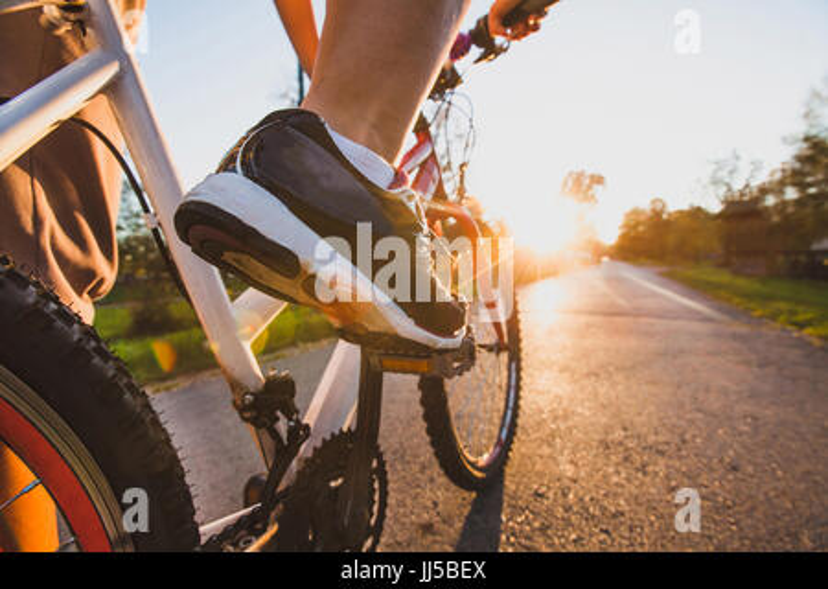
Give the depth of the shoe sole relative to the camera. A rough figure will do.
Answer:
approximately 16 inches
Estimate, in the real 3D scene, the distance from the shoe sole at [293, 262] to pixel [52, 446]. A rough figure will do.
Answer:
approximately 10 inches
From this vantage point, how far off is pixel [166, 492]? A rough figure will do.
Answer:
approximately 16 inches
Calculate the distance from the sneaker at [293, 227] to pixel [48, 444]. A rough figure will do.
Answer:
approximately 11 inches
Where along the depth axis is the sneaker, counting from the camera? A rough figure will do.
Answer:
approximately 16 inches
Would pixel [17, 21] be more than 40 inches from the camera in this shot?
Answer:
no
Compute the depth of pixel [48, 444] in camera coordinates. A rough figure will do.
Answer:
approximately 15 inches
